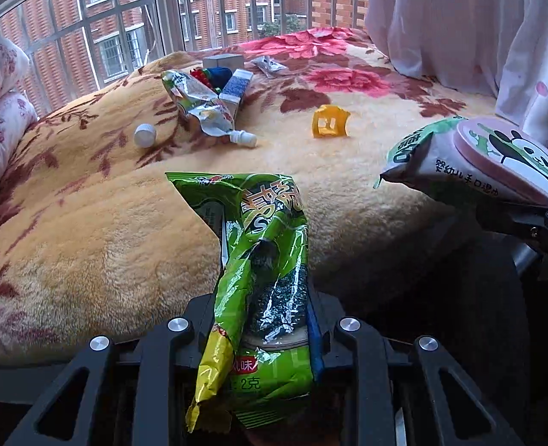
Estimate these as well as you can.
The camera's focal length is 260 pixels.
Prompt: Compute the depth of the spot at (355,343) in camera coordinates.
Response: Roughly 2.8 inches.

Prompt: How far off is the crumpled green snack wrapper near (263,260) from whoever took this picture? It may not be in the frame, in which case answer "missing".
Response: Roughly 3.8 inches.

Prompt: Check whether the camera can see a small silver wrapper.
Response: Yes.

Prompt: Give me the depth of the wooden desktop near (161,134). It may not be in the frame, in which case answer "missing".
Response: missing

